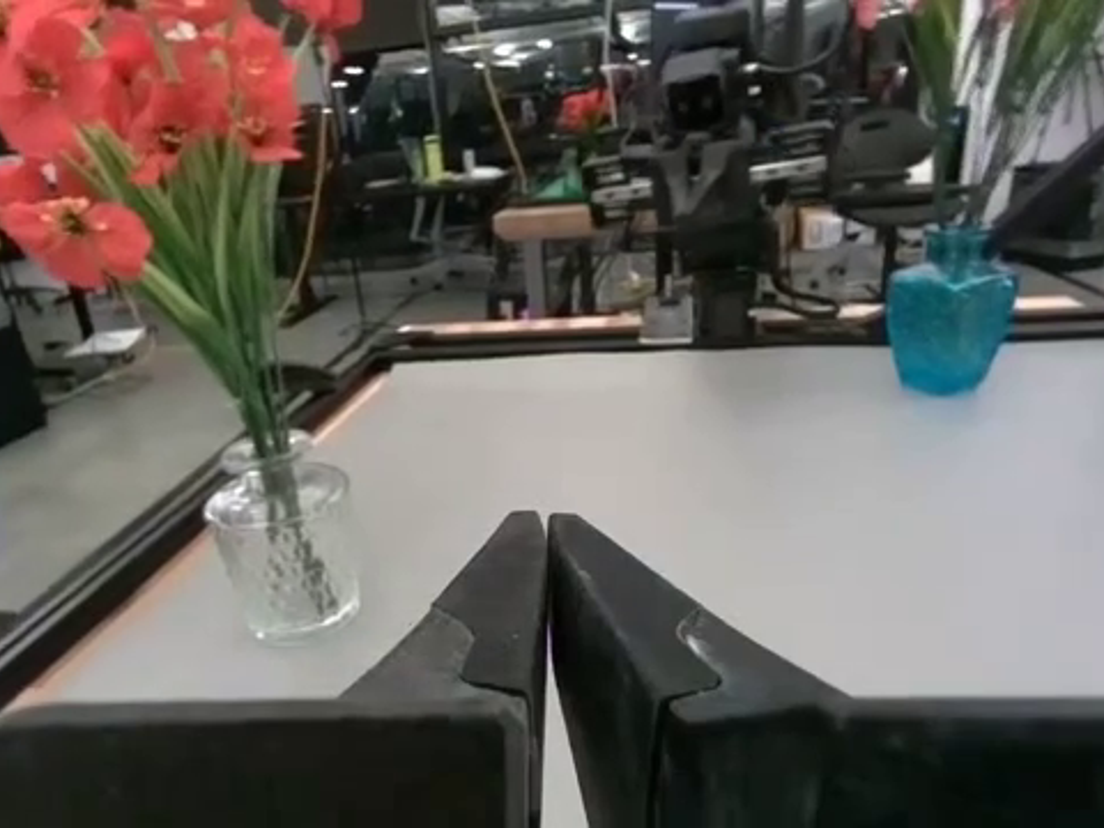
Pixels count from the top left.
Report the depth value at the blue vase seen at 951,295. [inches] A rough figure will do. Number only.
22
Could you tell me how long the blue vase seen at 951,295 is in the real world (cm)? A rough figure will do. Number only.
13
